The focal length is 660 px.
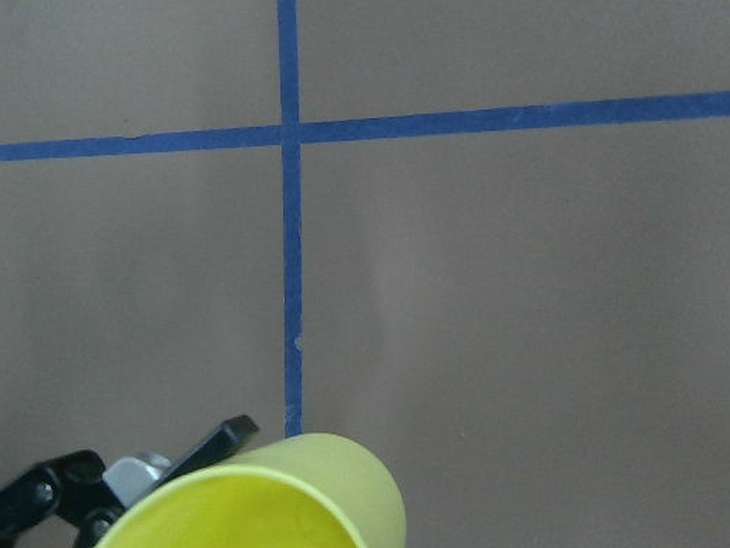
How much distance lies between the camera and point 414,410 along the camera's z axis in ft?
1.035

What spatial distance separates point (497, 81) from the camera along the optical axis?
0.293 metres

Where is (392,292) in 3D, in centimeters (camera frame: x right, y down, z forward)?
(1.3, 0.9, 31.6)

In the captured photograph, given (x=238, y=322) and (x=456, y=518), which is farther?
(x=238, y=322)

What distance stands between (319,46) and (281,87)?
0.091 ft

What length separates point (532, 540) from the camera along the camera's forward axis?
11.86 inches

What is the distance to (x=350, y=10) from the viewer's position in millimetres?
313

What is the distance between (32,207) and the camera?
38.4 centimetres

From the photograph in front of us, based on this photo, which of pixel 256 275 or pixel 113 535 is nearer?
pixel 113 535

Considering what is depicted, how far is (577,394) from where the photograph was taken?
0.291 meters

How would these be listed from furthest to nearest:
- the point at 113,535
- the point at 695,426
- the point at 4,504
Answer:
1. the point at 695,426
2. the point at 4,504
3. the point at 113,535

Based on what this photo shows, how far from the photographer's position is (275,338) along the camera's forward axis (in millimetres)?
337

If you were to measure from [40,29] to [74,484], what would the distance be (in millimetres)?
292

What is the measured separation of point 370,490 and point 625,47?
0.691 ft

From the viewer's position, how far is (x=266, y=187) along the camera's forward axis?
333 millimetres

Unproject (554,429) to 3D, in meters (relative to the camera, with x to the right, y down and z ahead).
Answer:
(0.084, 0.069, 0.295)

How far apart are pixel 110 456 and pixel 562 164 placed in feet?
0.959

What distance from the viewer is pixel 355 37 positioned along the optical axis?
313mm

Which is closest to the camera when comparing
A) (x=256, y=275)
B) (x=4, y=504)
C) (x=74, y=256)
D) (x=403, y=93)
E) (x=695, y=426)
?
(x=4, y=504)

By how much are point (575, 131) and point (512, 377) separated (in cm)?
11.2

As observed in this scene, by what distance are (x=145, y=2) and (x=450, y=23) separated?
0.168 metres

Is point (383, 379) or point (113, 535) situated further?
point (383, 379)

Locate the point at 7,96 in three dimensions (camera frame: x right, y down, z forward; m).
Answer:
(-0.212, -0.106, 0.385)
